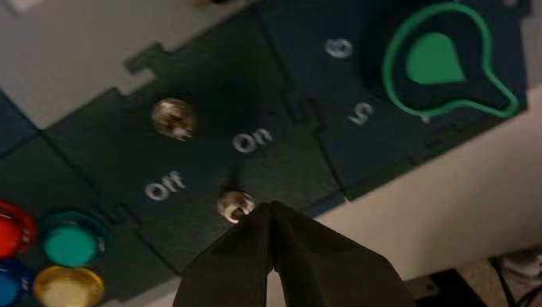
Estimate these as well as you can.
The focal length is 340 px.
At what distance from the camera does pixel column 222, row 109 appear?
a) 143 millimetres b) 93 millimetres
Answer: a)
I need to know which is nearer the camera, pixel column 165, row 88 or the bottom switch at column 236, row 206.
a) the bottom switch at column 236, row 206 b) pixel column 165, row 88
Answer: b)
Is it pixel column 311, row 169 or pixel column 396, row 84 that's farther from the camera?
a) pixel column 311, row 169 b) pixel column 396, row 84
Answer: a)
Could you check which is nearer to the camera, the slimmer top switch at column 175, row 118 or pixel column 301, row 183?
a) the slimmer top switch at column 175, row 118 b) pixel column 301, row 183
Answer: a)
